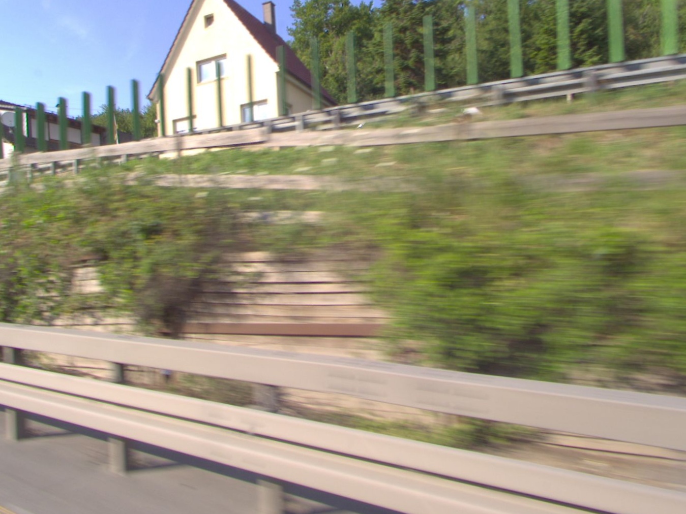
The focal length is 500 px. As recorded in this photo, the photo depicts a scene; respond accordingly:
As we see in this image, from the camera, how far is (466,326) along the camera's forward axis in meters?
3.81

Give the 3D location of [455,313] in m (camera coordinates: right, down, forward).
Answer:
(0.84, 0.41, 3.75)

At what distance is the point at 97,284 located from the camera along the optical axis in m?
6.13

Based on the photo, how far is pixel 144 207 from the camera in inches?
219

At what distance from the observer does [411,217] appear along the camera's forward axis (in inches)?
169

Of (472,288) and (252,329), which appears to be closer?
(472,288)

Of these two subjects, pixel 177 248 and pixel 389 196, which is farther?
pixel 177 248

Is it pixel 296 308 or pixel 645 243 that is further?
pixel 296 308

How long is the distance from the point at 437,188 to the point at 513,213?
67 cm

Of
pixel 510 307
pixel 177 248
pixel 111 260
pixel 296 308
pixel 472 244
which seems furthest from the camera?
pixel 111 260

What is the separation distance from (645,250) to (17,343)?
4.72 meters

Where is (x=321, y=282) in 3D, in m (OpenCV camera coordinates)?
(-0.20, 0.23, 4.61)

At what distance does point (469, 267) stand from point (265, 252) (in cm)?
201

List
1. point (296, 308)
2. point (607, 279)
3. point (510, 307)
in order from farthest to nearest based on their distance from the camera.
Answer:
point (296, 308) > point (510, 307) > point (607, 279)

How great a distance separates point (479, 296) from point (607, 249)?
0.91m

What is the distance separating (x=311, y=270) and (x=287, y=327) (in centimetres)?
59

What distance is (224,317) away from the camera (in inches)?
204

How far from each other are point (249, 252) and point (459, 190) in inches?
83.0

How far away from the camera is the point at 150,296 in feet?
17.6

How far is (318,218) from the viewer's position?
5119 mm

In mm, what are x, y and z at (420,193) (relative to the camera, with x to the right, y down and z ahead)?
(683, -538, 4419)

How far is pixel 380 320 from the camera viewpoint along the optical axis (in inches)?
172

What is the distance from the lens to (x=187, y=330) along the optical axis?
5378 mm
